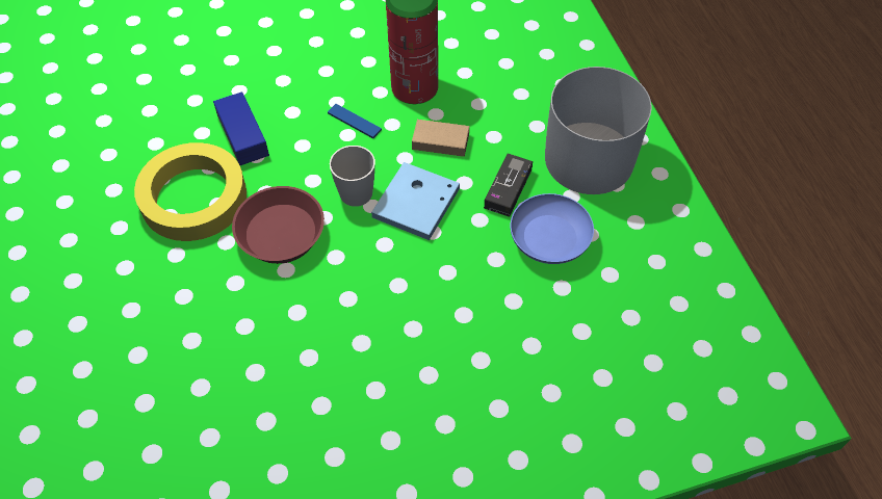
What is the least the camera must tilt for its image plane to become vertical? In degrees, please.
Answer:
56
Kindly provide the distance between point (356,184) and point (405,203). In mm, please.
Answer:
58
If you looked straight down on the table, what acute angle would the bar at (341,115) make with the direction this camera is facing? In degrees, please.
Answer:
55
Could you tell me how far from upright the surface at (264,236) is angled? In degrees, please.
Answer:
90
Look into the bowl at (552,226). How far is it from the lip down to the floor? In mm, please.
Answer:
17
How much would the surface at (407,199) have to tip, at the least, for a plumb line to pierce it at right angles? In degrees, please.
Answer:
0
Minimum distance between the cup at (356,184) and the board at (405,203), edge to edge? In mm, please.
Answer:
11
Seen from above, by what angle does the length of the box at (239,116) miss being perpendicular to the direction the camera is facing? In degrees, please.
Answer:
65
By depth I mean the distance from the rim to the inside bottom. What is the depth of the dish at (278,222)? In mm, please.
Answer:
17
